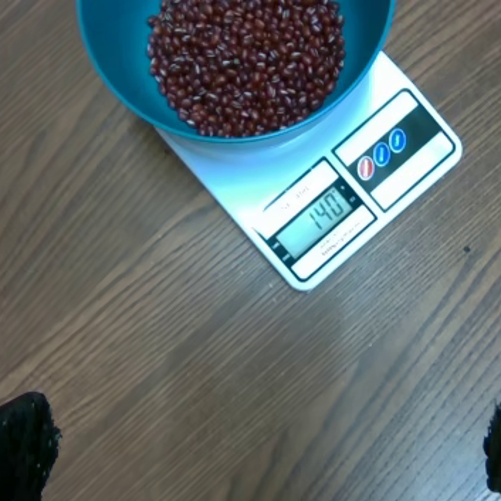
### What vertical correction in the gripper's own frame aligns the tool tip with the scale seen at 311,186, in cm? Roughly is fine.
down: 2

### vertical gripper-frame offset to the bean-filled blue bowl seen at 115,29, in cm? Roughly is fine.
up: 7

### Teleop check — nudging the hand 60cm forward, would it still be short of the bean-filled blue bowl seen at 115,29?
no

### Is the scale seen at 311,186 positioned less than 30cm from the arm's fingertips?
yes

